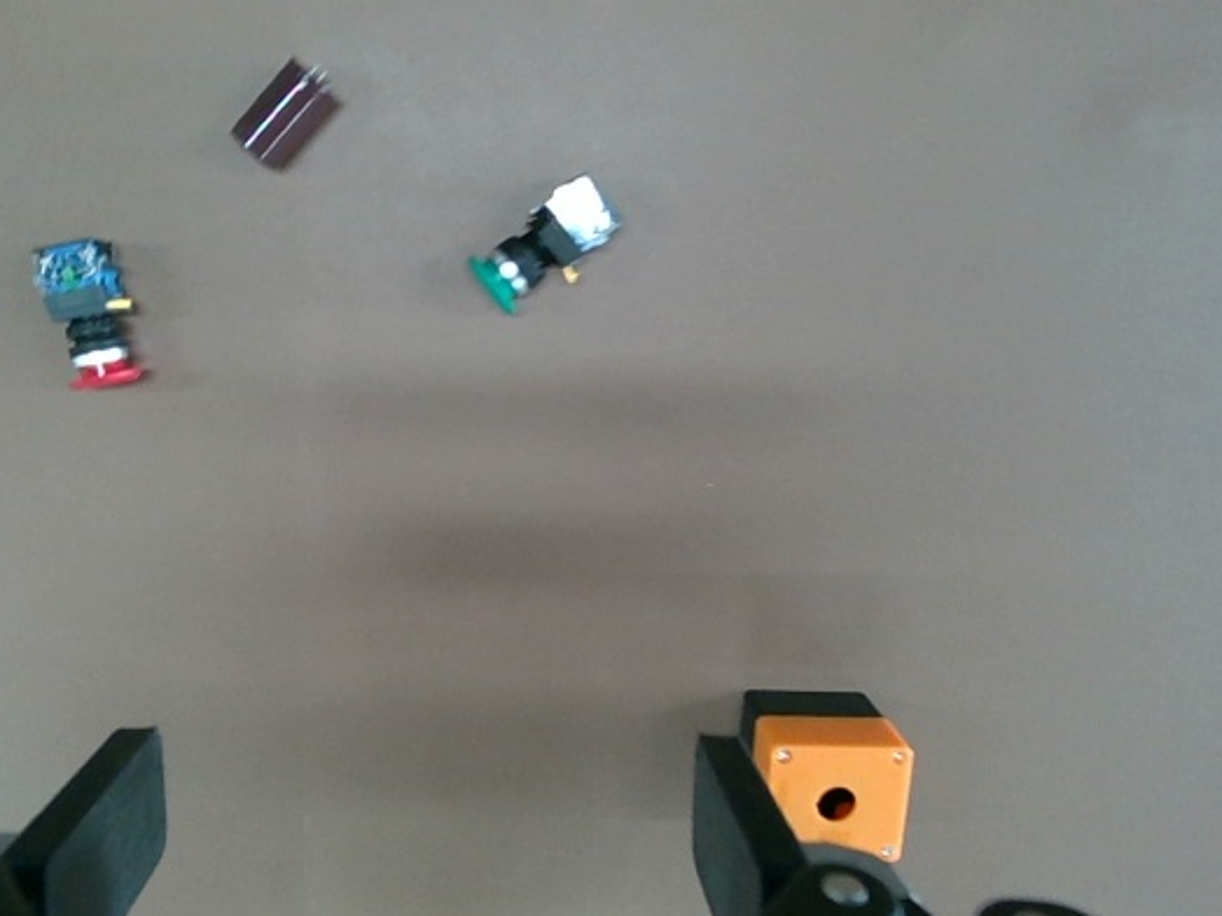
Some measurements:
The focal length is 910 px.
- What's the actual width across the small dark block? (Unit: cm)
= 3.2
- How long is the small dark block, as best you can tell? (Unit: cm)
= 5.9
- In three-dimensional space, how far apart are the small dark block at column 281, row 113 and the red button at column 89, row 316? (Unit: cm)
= 15.2
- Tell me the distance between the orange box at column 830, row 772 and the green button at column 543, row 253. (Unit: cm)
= 32.6
